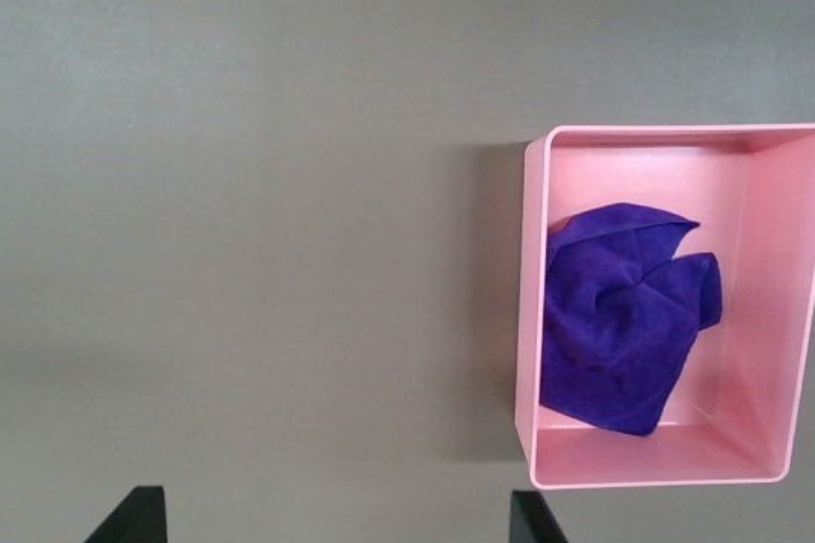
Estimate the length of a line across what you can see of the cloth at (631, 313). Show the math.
Physical size ≈ 24.0 cm
Edges: (626, 432), (637, 206)
Apparent size = √((637 - 626)² + (432 - 206)²) = 226 px
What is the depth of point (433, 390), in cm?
61.7
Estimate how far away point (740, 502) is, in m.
0.653
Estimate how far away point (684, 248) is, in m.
0.591
